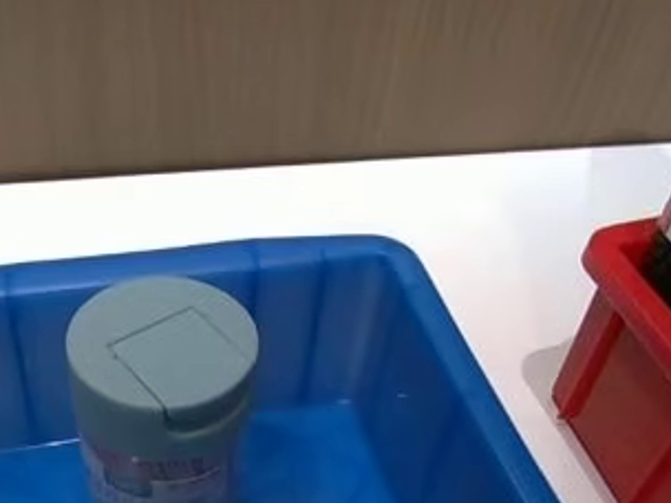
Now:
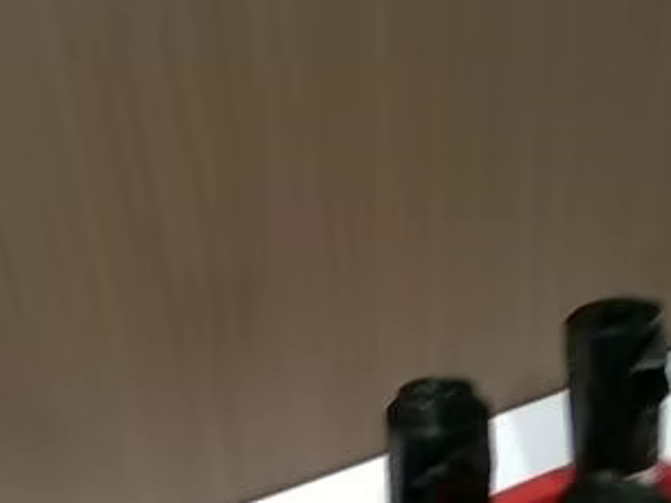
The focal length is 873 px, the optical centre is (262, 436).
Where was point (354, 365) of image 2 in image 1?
[599, 9]
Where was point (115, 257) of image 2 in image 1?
out of view
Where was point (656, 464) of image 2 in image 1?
out of view
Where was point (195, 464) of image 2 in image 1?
[364, 84]
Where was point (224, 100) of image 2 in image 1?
out of view
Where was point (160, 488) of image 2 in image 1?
[312, 104]
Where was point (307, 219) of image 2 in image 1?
out of view
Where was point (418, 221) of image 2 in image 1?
out of view
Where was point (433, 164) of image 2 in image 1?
out of view
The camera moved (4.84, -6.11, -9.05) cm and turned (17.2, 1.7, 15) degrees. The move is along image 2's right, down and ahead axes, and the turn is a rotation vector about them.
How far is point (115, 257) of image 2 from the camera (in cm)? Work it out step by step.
In image 1: out of view, so can't triangulate
Estimated depth ~ 45.2 cm
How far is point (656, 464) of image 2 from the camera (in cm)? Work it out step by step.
In image 1: out of view, so can't triangulate
Estimated depth ~ 38.5 cm
